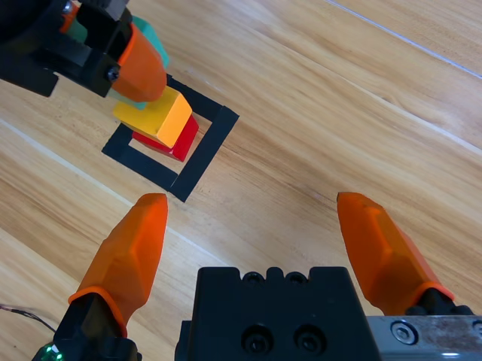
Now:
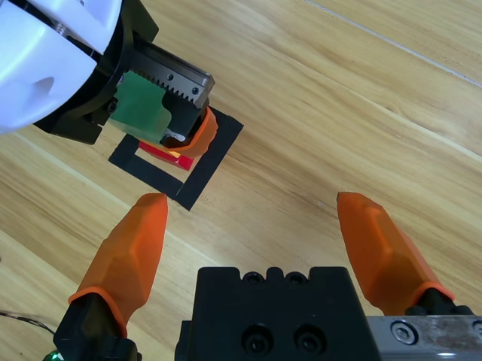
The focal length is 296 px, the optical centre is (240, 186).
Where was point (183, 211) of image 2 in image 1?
[178, 203]
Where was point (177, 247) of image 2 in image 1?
[172, 238]
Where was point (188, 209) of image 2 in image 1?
[183, 201]
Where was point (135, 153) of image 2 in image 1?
[129, 144]
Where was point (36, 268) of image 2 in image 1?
[29, 261]
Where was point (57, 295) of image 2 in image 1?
[51, 288]
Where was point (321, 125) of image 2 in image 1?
[318, 115]
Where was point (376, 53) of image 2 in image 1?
[374, 42]
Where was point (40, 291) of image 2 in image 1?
[33, 284]
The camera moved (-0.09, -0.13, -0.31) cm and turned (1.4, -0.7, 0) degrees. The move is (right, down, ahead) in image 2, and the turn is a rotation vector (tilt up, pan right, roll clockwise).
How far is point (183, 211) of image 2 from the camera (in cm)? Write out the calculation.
In image 1: (178, 203)
Lens distortion: small
Without the rotation = (178, 203) rotated by (-1.4, 0.7, 0) degrees = (182, 210)
Shift in x = 182 − 183 = -1 px, too small to triangulate
Depth ≈ 29.2 cm
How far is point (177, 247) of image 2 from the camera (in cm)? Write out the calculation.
In image 1: (172, 238)
Lens distortion: small
Without the rotation = (172, 238) rotated by (-1.4, 0.7, 0) degrees = (175, 245)
Shift in x = 175 − 177 = -2 px, too small to triangulate
Depth ≈ 28.7 cm
